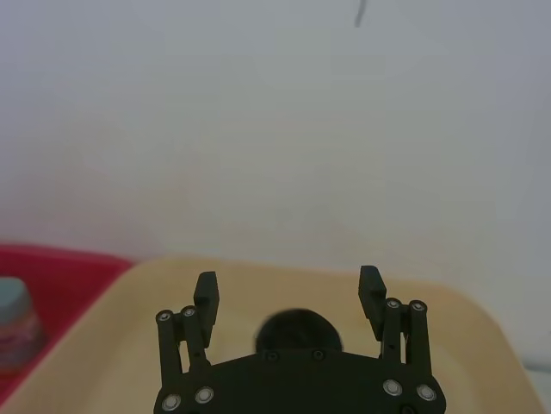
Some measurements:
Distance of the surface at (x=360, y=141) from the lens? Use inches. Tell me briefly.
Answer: Somewhere near 11 in.
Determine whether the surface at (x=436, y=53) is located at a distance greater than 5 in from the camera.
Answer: Yes.
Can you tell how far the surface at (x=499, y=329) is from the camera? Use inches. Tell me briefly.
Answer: The depth is 12 in.
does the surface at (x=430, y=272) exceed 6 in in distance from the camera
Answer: Yes.
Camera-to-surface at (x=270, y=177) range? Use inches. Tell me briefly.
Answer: Maybe 12 in.
